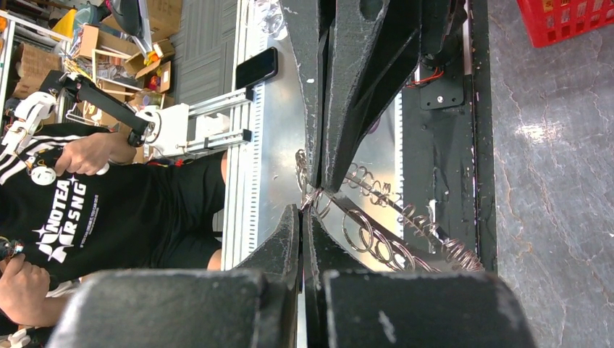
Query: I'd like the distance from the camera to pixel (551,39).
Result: 1.4 ft.
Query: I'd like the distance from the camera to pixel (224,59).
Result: 7.3 ft.
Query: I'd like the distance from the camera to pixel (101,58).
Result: 8.6 ft.
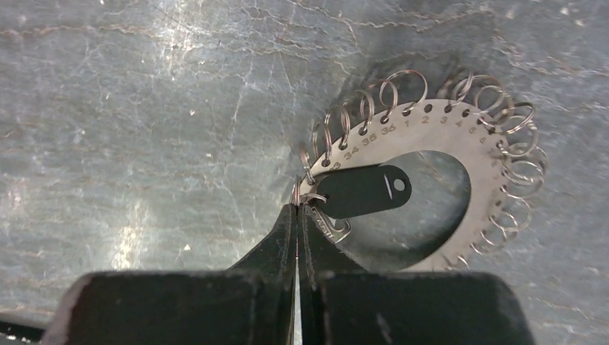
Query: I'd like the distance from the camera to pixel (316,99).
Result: 0.6 ft.
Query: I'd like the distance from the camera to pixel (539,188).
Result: 0.7 ft.
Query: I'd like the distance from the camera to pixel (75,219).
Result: 0.7 ft.
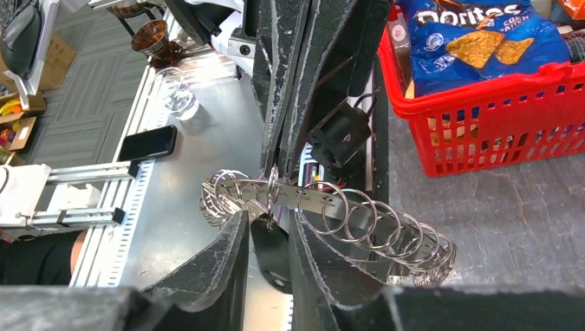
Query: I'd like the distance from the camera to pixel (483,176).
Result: 1.9 ft.
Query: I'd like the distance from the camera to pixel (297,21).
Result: 0.5 ft.
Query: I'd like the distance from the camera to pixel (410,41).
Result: 1.9 ft.
